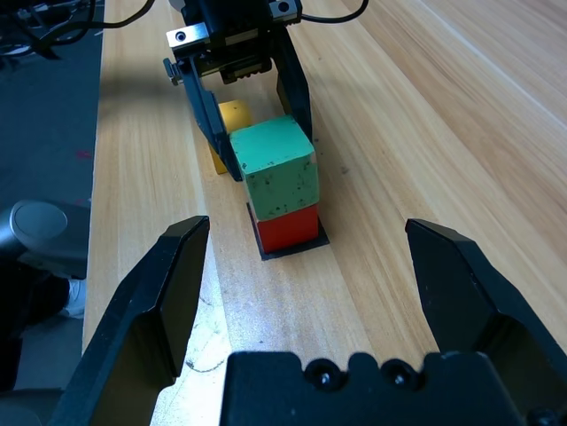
**Question:** please estimate depth for pixel (455,366)
Report lengths in cm. A rough figure will do. Number only.
**Answer:** 6

**Question:** Pixel (400,306) and pixel (189,151): how much farther off is the second one? Report lengths in cm. A rough figure will do. Number only.
**Answer:** 10

**Question:** Calculate the distance from pixel (207,351) to pixel (455,366). Report lengths in cm. A rough figure will do. Number only.
**Answer:** 17

**Question:** Tell me whether pixel (127,35) is closer to the camera than pixel (207,351).
**Answer:** no

